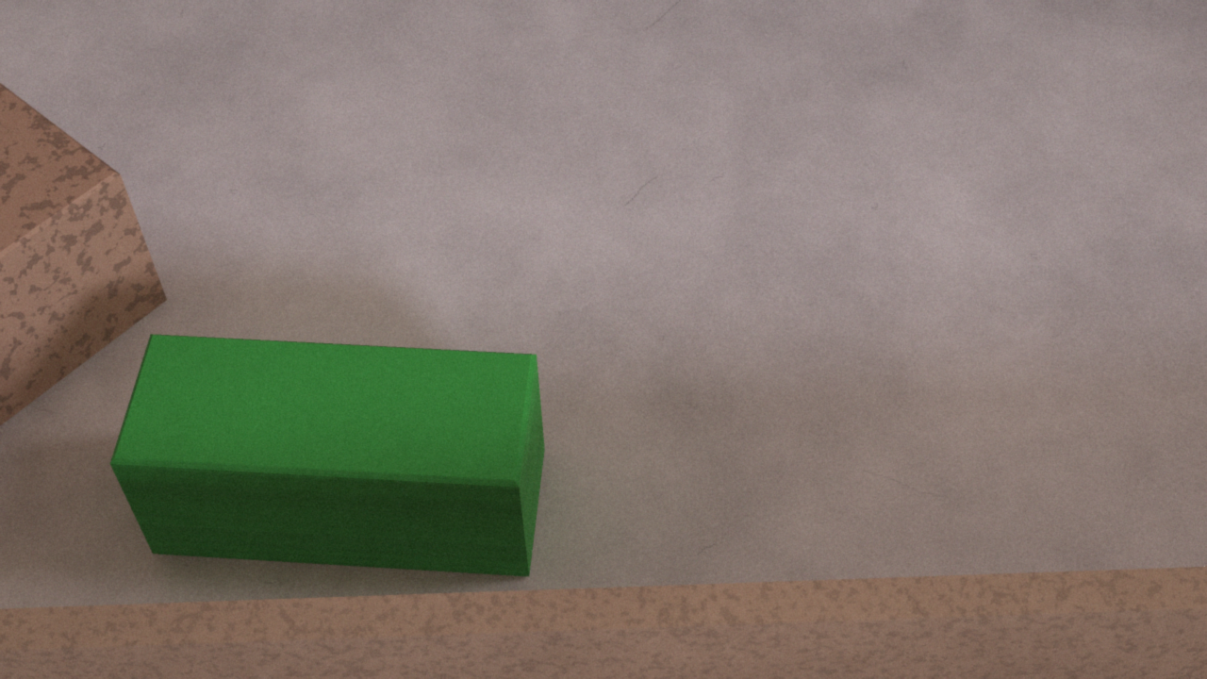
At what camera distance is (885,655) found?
0.275 m

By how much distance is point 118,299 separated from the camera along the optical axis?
39.0cm

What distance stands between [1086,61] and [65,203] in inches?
10.71

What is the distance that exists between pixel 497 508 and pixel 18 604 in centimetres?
11.0

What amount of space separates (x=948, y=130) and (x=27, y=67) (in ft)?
0.838

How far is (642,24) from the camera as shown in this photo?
1.517 feet

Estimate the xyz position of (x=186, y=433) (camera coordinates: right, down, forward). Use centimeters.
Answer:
(-8.5, 1.9, 33.3)

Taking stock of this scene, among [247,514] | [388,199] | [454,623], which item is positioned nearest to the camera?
[454,623]

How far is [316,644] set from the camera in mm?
265

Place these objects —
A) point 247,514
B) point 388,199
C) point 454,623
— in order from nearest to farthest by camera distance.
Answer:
point 454,623
point 247,514
point 388,199

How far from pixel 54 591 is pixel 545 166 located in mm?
163

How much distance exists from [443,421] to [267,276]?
0.316 ft

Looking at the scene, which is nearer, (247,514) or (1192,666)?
(1192,666)

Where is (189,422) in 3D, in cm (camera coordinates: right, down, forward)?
(-8.5, 1.7, 33.5)

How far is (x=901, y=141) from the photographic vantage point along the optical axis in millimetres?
433

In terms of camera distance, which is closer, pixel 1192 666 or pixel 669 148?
pixel 1192 666

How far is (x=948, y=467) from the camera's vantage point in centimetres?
37.0

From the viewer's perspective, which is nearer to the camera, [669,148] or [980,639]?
[980,639]

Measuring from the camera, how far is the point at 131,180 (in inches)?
16.91

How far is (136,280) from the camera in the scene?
0.391 meters

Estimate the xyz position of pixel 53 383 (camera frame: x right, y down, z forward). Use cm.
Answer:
(-13.1, 1.0, 38.8)

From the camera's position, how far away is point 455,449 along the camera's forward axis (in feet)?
1.082

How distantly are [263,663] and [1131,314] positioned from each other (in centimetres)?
23.1
